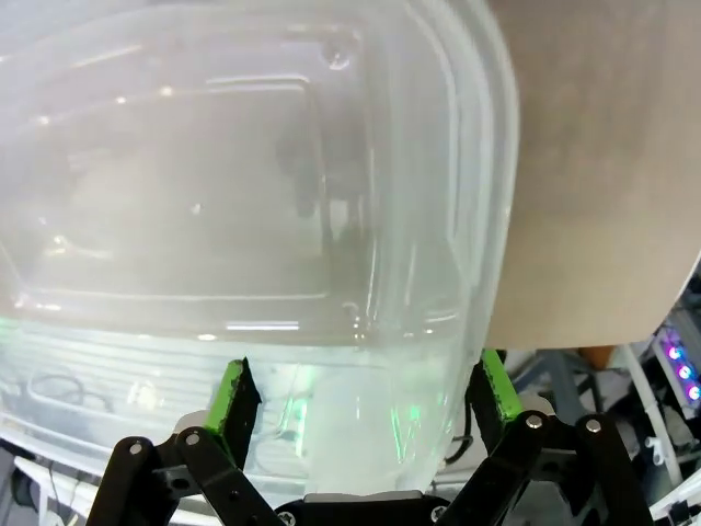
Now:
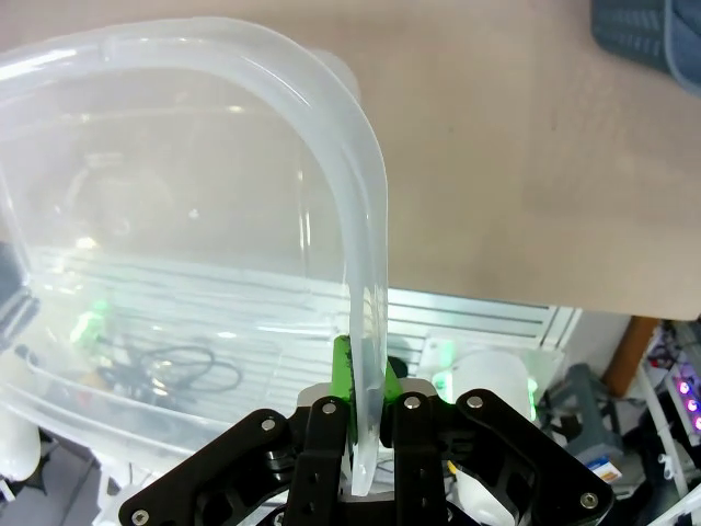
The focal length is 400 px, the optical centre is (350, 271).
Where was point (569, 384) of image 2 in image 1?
[540, 359]
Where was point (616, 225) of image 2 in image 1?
[400, 196]
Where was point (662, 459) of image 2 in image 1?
[650, 443]
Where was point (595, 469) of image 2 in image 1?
hidden
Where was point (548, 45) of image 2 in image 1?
out of view
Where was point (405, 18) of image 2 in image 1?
out of view
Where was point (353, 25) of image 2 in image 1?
out of view
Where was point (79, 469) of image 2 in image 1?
hidden
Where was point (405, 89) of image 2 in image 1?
out of view
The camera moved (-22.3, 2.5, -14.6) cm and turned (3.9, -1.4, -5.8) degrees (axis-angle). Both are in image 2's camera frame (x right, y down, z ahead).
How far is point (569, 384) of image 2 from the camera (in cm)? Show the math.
In image 1: (540, 359)
Lens distortion: too large to triangulate
Estimated depth ≈ 156.6 cm
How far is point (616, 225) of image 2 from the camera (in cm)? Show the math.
In image 1: (400, 196)
Lens distortion: too large to triangulate
Estimated depth ≈ 32.0 cm
